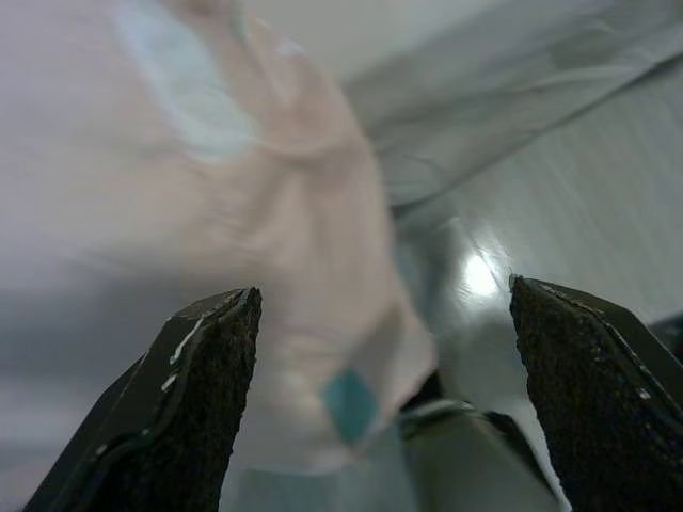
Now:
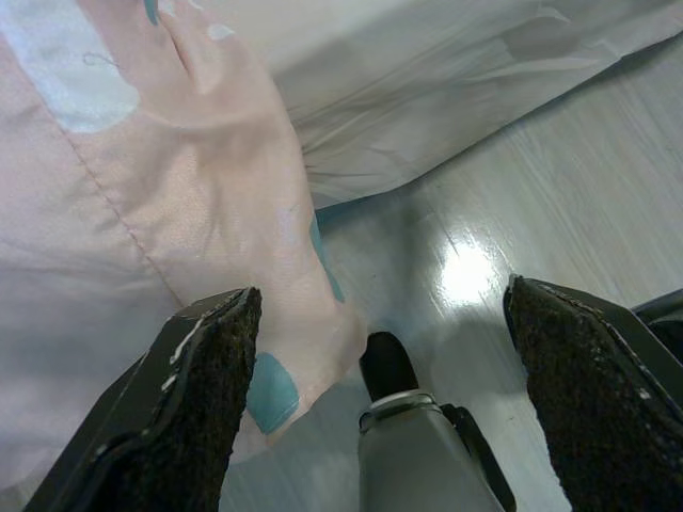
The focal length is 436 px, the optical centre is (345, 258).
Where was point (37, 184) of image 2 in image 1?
[171, 212]
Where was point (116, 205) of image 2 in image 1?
[236, 230]
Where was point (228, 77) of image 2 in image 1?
[307, 97]
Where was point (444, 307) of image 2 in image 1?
[467, 311]
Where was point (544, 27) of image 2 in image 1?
[589, 39]
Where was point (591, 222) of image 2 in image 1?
[616, 227]
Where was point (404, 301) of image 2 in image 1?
[429, 303]
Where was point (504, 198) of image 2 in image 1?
[529, 203]
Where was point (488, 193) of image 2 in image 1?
[513, 197]
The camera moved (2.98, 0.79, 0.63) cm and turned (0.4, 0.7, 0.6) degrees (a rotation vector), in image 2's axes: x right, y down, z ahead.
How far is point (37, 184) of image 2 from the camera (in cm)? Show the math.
Match in image 1: (171, 212)
Lens distortion: small
Without the rotation = (171, 212) rotated by (-0.4, -0.7, -0.6) degrees = (164, 217)
Shift in x = 164 - 37 = 127 px
Pixels from centre = 164 - 345 = -181 px
Depth = (focal length * move right - pixels from centre * move ahead) / shift = (436 * 2.98 - (-181) * 0.63) / 127 = (1299.28 - (-114.03)) / 127 = 1413.31 / 127 = 11.1 cm
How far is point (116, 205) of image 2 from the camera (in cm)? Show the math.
Match in image 1: (236, 230)
Lens distortion: small
Without the rotation = (236, 230) rotated by (-0.4, -0.7, -0.6) degrees = (230, 234)
Shift in x = 230 - 116 = 114 px
Pixels from centre = 230 - 345 = -115 px
Depth = (focal length * move right - pixels from centre * move ahead) / shift = (436 * 2.98 - (-115) * 0.63) / 114 = (1299.28 - (-72.45)) / 114 = 1371.73 / 114 = 12.0 cm
